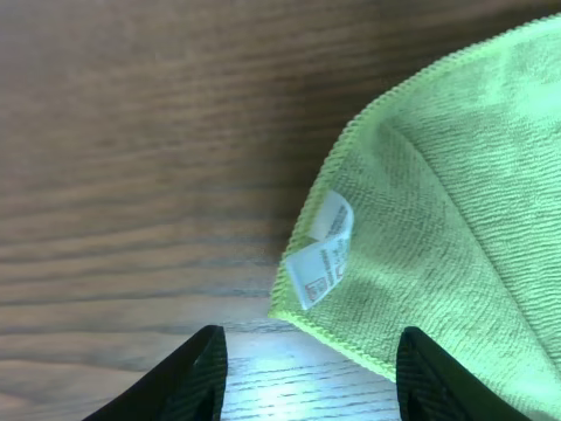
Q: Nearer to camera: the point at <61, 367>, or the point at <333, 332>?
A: point at <333, 332>
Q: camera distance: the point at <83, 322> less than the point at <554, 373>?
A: Nope
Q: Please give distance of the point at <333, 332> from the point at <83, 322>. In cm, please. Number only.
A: 11.2
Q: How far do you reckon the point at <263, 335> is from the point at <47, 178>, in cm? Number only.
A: 11.8
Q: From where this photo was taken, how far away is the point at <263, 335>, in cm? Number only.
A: 16.1
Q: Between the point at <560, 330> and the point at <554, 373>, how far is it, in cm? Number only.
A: 1.7
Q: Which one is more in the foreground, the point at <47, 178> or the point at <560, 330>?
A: point at <560, 330>
